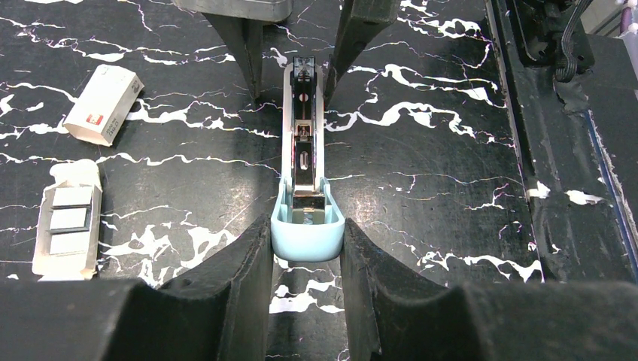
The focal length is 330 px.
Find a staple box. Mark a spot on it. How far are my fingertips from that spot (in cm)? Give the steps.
Where the fingertips would meet: pixel (307, 222), depth ~ 14.9 cm
Staple box: pixel (96, 116), depth ~ 21.6 cm
Ahead = object depth - fingertip depth = 21.6 - 14.9 = 6.7 cm
Right of the fingertips ~ -14.3 cm
Down from the fingertips ~ -6.2 cm
Straight-line distance = sqrt(ahead**2 + right**2 + down**2) = sqrt(6.7**2 + (-14.3)**2 + (-6.2)**2) = 17.0 cm
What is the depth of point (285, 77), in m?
0.244
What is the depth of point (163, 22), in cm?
27.9
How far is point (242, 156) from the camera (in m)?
0.241
